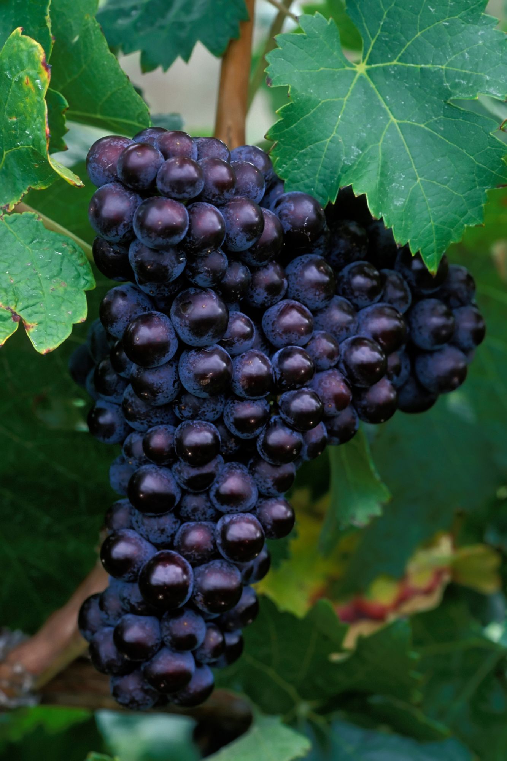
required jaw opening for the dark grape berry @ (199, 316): 17 millimetres.
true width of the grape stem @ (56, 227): 3 millimetres.
